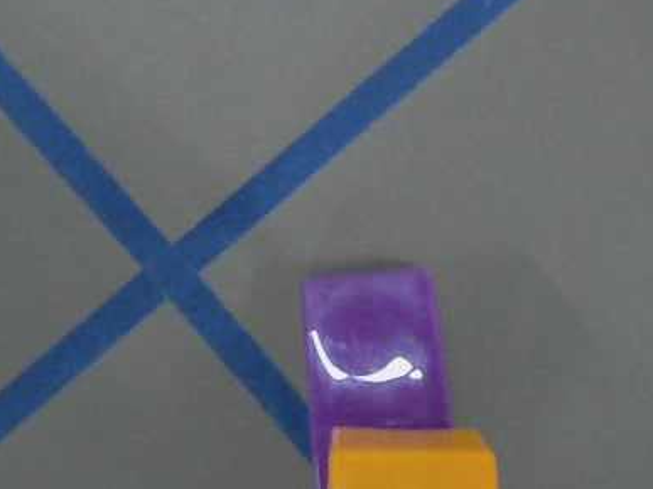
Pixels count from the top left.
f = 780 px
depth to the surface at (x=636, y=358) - 20.1 centimetres
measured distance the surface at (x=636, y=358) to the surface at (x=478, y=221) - 5.4 centimetres
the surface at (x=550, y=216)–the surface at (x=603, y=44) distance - 4.7 centimetres
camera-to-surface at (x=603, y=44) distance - 20.0 centimetres
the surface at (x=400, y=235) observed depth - 20.2 centimetres
